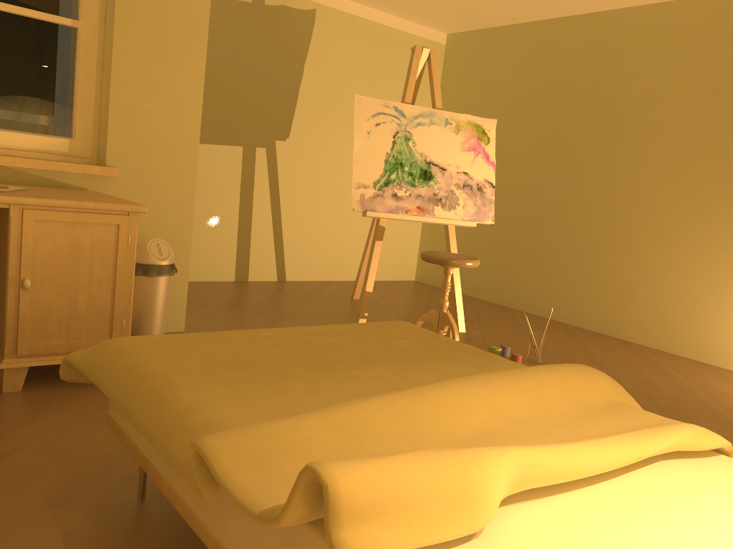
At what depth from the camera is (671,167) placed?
439cm

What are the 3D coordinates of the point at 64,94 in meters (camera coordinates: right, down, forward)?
(-1.43, -0.85, 3.01)

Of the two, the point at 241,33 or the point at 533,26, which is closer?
the point at 241,33

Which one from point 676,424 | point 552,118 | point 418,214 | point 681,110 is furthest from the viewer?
point 552,118

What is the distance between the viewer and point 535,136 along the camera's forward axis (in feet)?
17.3

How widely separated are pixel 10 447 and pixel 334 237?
13.0 feet

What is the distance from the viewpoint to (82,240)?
238 centimetres

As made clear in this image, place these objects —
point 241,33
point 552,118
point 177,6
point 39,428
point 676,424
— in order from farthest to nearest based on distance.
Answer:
point 552,118
point 241,33
point 177,6
point 39,428
point 676,424

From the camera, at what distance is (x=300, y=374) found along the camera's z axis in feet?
5.14

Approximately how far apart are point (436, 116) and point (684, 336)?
225cm

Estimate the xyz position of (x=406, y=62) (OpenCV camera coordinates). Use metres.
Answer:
(0.36, -1.95, 5.82)

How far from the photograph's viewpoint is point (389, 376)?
164 centimetres

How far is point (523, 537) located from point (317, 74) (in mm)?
4782

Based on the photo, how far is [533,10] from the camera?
4986mm

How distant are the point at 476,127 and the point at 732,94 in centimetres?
164

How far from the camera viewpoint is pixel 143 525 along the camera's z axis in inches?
62.6

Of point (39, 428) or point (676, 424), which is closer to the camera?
point (676, 424)

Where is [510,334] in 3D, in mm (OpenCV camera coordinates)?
(990, 415, 4358)

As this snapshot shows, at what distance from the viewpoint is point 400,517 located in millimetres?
911

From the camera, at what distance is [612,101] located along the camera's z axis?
4.73 meters

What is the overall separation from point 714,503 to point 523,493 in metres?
0.38

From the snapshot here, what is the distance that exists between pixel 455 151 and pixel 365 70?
5.84ft

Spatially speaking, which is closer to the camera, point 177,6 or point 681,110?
point 177,6
